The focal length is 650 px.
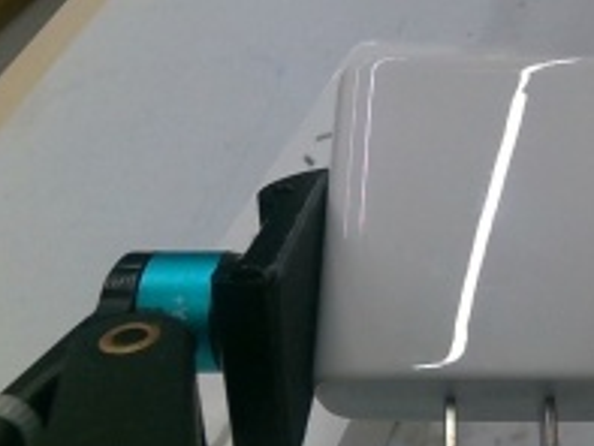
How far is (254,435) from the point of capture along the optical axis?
0.082 meters

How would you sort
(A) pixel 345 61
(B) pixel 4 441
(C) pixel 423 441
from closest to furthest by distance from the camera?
(B) pixel 4 441 → (C) pixel 423 441 → (A) pixel 345 61

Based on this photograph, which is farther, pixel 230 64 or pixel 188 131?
pixel 230 64

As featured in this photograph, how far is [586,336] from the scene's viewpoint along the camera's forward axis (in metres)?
0.079

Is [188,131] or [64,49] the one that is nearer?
[188,131]

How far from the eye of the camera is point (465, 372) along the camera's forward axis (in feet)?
0.270

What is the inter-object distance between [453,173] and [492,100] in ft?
0.043

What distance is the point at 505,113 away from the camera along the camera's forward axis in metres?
0.093

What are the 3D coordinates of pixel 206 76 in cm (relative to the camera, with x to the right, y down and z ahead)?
(-5.3, -9.0, 41.6)

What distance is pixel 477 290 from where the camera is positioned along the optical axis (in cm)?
8.6

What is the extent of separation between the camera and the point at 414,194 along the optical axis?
0.305ft

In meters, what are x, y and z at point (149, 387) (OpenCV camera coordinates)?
(-0.014, 0.016, 0.068)

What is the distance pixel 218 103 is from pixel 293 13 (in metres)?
0.087

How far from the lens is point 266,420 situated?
81mm

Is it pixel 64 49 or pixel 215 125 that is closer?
pixel 215 125

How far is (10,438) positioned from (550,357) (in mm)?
62

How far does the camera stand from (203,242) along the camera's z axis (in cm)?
31.6

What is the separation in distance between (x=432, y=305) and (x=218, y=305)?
0.092ft

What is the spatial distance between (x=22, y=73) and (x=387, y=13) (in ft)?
0.931

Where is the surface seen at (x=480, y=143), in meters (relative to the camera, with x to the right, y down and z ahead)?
(0.027, -0.012, 0.093)

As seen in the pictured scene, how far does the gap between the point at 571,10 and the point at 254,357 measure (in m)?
0.305

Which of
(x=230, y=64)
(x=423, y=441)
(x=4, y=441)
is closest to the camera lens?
(x=4, y=441)

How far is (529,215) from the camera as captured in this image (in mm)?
87
